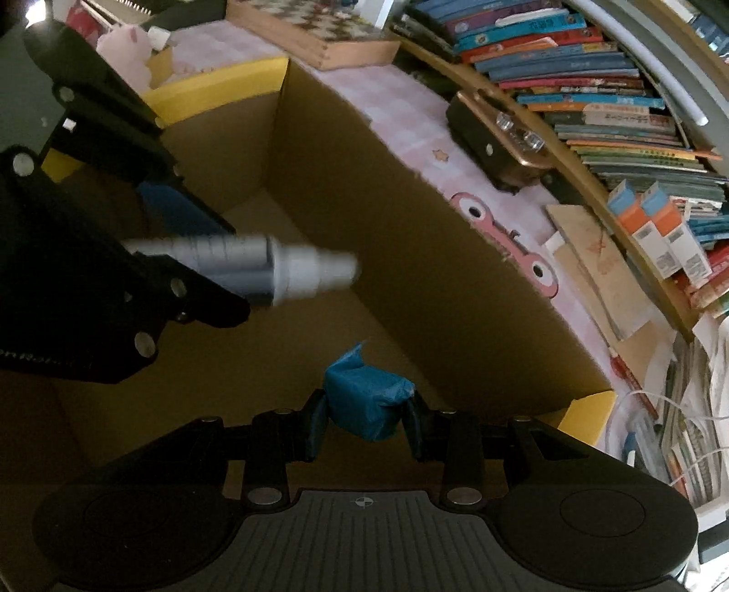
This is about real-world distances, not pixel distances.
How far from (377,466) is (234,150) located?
0.214 meters

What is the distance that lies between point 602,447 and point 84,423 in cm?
40.7

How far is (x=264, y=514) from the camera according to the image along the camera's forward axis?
0.163 ft

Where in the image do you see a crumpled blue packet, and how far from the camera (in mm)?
[365,401], 127 mm

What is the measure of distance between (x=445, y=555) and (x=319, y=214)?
0.198 meters

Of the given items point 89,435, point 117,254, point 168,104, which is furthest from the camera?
point 89,435

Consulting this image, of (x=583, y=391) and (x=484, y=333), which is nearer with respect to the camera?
(x=583, y=391)

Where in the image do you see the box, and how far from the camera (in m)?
[410,255], 0.166 m

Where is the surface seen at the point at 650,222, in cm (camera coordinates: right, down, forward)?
(38.8, -12.6, 33.0)

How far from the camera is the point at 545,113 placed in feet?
1.326

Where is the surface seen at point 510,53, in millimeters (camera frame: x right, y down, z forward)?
(216, -392, 364)

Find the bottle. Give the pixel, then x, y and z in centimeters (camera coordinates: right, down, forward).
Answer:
(255, 269), at (-4.4, -1.8, 12.9)

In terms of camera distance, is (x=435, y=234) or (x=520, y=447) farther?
(x=435, y=234)

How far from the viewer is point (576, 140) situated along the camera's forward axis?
387 millimetres

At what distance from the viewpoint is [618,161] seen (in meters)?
0.355

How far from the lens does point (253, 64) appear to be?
13.6 cm

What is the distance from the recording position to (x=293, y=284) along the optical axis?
0.145 m

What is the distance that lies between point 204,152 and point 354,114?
92 millimetres

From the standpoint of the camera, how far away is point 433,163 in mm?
328

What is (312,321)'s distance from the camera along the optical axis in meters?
0.218
